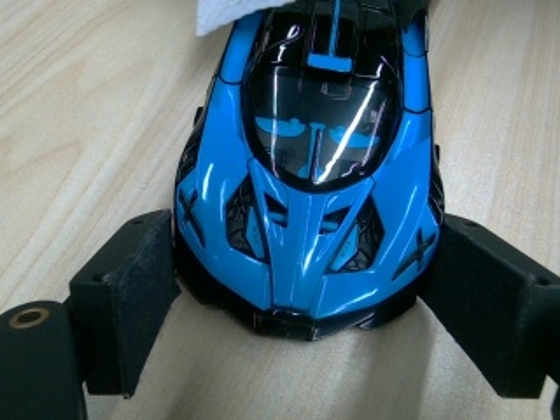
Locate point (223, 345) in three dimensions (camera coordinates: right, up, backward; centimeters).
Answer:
(-1.5, -3.6, -9.9)

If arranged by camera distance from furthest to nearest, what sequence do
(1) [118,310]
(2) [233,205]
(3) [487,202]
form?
1. (3) [487,202]
2. (2) [233,205]
3. (1) [118,310]

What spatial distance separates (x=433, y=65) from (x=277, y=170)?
0.10 meters

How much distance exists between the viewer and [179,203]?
8.4cm

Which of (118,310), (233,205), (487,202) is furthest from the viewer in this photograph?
(487,202)

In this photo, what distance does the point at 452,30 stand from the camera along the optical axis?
161 millimetres

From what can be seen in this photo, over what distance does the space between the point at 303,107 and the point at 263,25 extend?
0.093ft

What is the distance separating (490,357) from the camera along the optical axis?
7.2 centimetres

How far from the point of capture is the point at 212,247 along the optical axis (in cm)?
8.2

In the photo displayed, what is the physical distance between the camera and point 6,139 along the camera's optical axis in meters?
0.12

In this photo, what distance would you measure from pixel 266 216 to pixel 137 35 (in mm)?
108

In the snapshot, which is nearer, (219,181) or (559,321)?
(559,321)

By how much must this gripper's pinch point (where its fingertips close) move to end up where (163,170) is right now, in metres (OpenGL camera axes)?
(-0.042, 0.020, -0.007)

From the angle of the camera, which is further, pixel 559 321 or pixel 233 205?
pixel 233 205

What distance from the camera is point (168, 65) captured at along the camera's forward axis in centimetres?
14.1

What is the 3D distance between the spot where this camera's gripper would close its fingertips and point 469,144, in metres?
0.07

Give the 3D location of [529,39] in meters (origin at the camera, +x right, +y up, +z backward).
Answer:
(0.104, 0.072, -0.162)

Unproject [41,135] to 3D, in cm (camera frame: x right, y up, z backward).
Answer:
(-8.0, 2.5, -12.3)

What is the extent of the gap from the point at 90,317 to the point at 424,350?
0.273ft

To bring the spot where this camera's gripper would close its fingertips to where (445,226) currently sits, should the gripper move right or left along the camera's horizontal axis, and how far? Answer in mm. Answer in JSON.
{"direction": "right", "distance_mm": 31}

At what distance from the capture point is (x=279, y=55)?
3.72 inches

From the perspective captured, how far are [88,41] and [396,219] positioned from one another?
0.13 metres

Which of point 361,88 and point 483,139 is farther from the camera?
point 483,139

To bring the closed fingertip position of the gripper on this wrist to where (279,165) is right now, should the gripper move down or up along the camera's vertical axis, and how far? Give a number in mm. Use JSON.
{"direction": "up", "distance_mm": 18}

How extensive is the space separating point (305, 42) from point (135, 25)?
9.0cm

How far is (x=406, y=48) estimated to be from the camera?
10.1 centimetres

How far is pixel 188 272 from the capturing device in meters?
0.09
